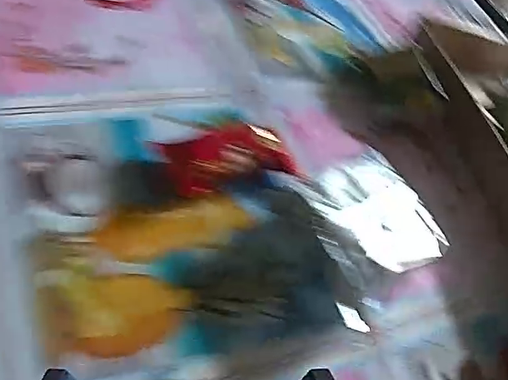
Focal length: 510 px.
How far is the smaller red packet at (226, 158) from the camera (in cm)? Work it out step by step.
True size ≈ 2.7 cm
Edge pixels: (219, 125), (232, 181)
Size in the image = sqrt((232 - 219)^2 + (181 - 125)^2) = 57 px
Depth = focal length * true size / size in the image = 510 * 2.7 / 57 = 24.2 cm
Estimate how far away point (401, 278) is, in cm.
23.6
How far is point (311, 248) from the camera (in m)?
0.206
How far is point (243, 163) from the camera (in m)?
0.227
